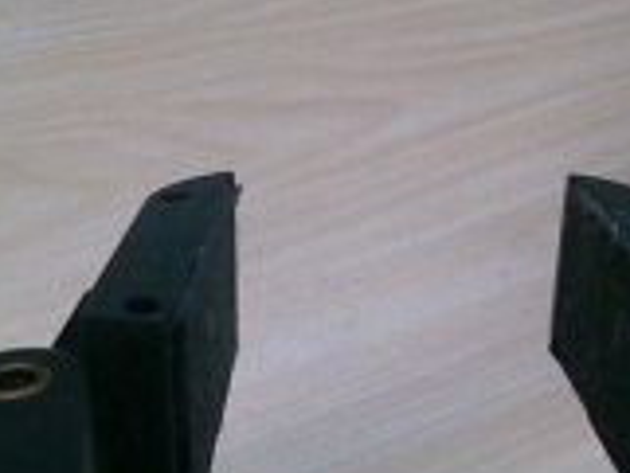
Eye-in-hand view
Input: Do you think point (475, 416) or point (197, 256) is closer to the camera?
Output: point (197, 256)
Input: If you measured straight from point (354, 381) to point (158, 338) with a ruler, what would you get?
Output: 5.2 inches
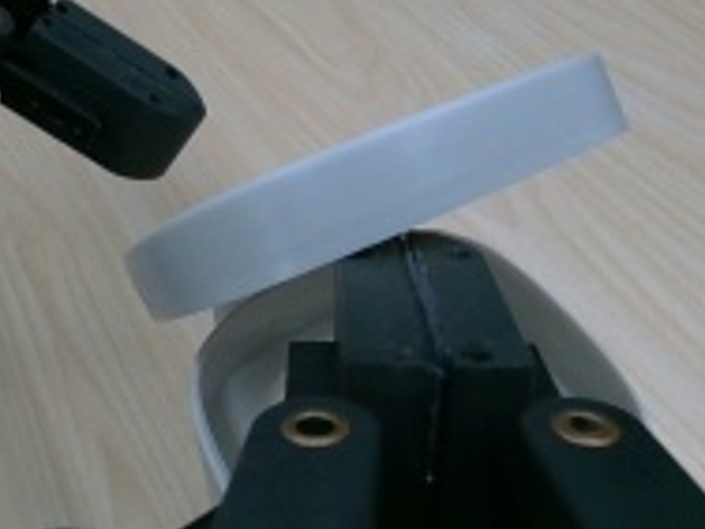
Input: Do you think the lid @ (384, 181) or point (290, 9) is closer to the camera?
Output: the lid @ (384, 181)
Input: If you measured straight from point (489, 54) to the lid @ (384, 181) with a ruler, what would you get?
Output: 12.5 inches
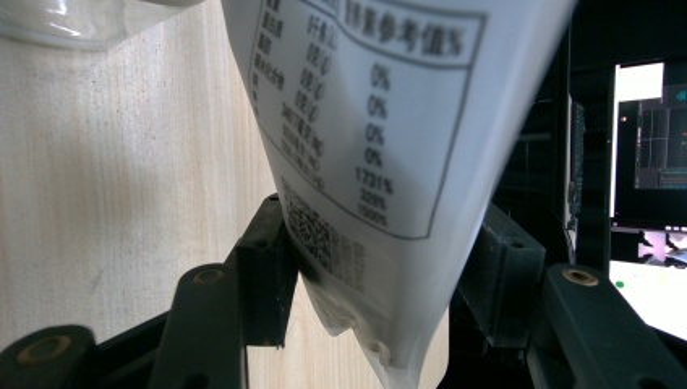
Input: Do you think point (671, 195) or point (328, 214) is closer to the camera?
Output: point (328, 214)
Input: If you measured straight from point (328, 214) to the bag @ (381, 146) with a ruler, what would you get?
Output: 0.8 inches
